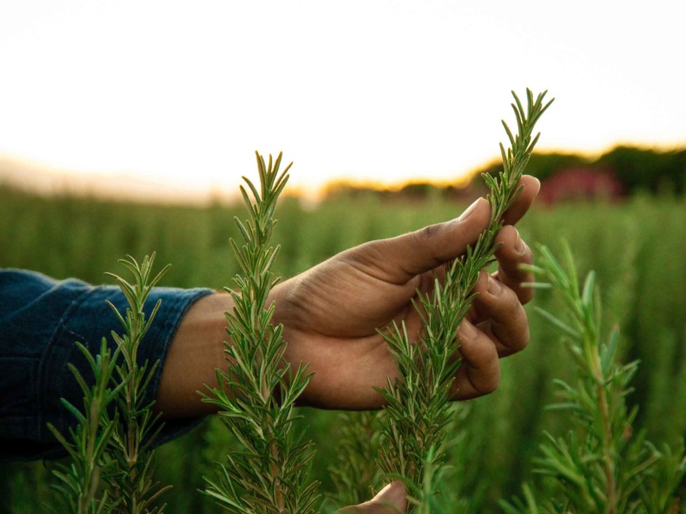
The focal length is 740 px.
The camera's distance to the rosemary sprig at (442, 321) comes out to 34 cm.
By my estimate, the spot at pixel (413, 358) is 35 cm from the camera.
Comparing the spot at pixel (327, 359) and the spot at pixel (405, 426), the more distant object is the spot at pixel (327, 359).
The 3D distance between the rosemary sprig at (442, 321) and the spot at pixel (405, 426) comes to 5 cm.
